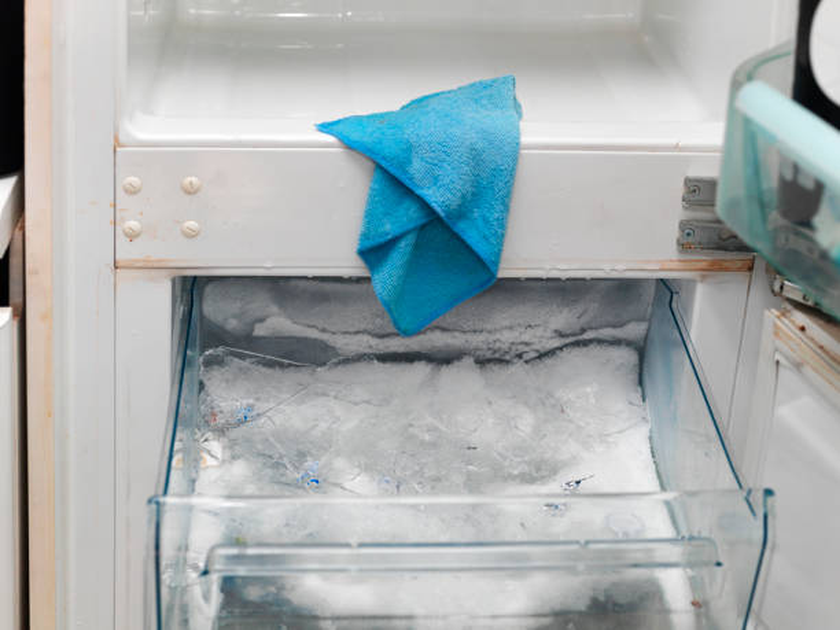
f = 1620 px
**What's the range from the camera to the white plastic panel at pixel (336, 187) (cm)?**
138

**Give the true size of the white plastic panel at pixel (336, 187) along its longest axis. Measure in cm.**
54

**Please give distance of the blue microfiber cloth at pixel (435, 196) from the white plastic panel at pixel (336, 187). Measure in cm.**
9

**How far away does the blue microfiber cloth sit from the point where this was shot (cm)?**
135

